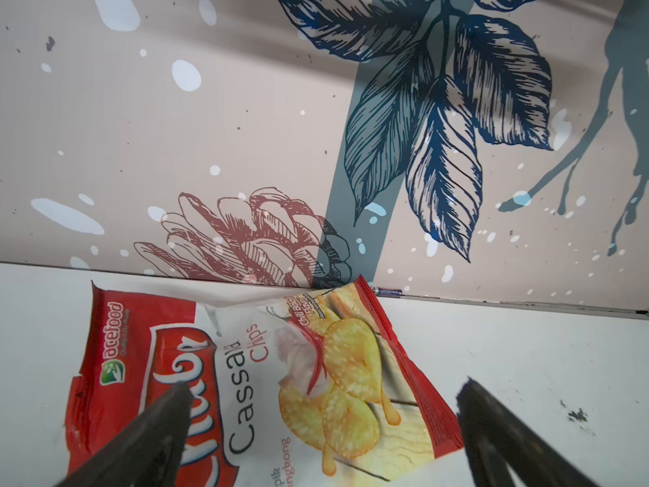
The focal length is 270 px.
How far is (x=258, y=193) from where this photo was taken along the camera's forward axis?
30.8cm

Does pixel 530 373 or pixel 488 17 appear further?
pixel 530 373

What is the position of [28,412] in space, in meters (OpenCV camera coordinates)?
(-0.217, 0.116, 0.202)

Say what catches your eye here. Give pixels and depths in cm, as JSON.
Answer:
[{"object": "snack bag", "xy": [256, 380], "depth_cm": 19.9}, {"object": "patterned back wall", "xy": [231, 126], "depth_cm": 26.7}]

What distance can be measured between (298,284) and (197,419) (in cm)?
21.6

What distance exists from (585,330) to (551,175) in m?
0.239

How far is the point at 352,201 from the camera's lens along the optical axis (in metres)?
0.329

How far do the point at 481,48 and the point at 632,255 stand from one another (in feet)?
1.403

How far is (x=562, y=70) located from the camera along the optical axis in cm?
27.5

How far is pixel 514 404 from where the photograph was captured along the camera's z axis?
11.55 inches

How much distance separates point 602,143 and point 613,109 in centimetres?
3.6

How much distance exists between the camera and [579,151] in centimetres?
32.7

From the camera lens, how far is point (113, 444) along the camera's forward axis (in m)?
0.068

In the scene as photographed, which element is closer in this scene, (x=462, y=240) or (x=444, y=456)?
(x=444, y=456)

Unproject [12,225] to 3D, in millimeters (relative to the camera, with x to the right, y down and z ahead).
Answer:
(-334, -19, 291)

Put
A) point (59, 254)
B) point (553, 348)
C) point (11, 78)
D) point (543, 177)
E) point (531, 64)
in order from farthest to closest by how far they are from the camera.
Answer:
point (553, 348) > point (543, 177) > point (59, 254) > point (531, 64) > point (11, 78)

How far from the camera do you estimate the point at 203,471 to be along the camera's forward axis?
0.535 ft

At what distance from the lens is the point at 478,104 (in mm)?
284
